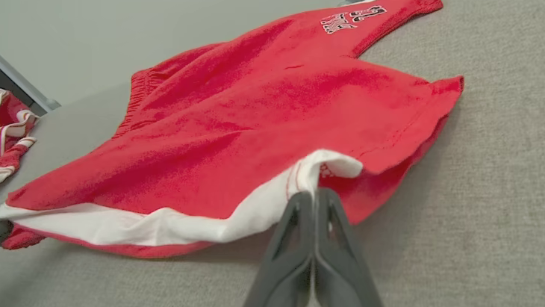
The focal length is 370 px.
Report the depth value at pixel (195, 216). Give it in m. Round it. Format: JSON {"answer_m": 0.22}
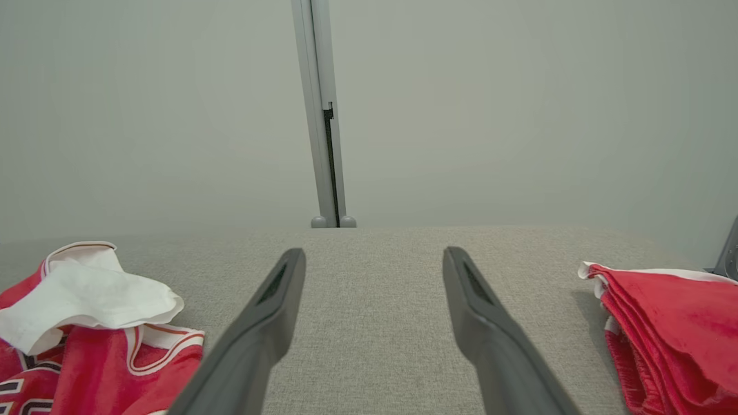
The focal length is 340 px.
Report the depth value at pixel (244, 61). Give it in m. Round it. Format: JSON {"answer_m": 0.71}
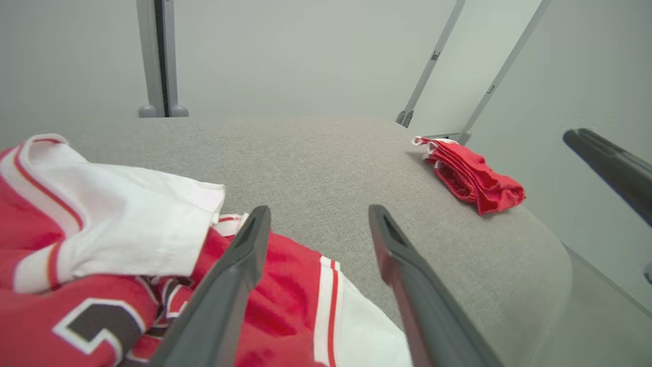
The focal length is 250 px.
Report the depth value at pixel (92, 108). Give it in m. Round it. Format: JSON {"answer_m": 0.54}
